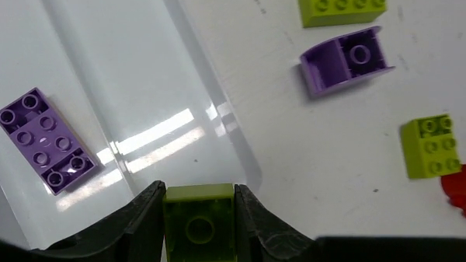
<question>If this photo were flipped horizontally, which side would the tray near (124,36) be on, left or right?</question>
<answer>Right</answer>
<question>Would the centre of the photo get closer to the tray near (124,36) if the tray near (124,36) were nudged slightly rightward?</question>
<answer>Yes</answer>
